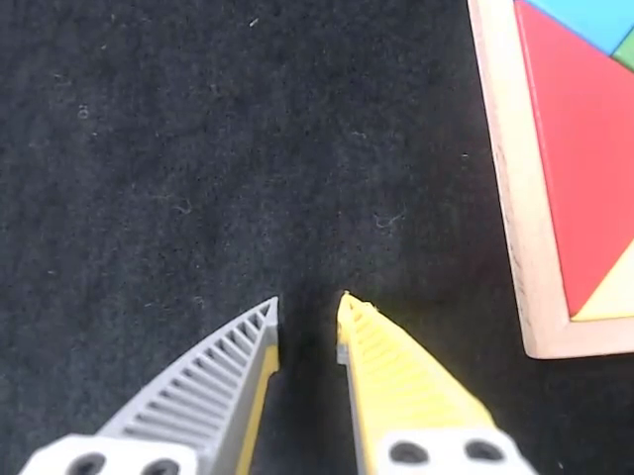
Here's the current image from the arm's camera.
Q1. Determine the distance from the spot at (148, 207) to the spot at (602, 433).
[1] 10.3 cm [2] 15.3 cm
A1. 2

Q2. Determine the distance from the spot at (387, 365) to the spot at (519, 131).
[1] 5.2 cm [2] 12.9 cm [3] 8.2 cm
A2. 3

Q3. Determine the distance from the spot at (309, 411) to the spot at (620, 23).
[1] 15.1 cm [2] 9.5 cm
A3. 1

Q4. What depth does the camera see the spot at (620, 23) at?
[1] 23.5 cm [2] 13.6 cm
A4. 2

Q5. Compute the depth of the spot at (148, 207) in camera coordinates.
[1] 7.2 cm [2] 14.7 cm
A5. 2

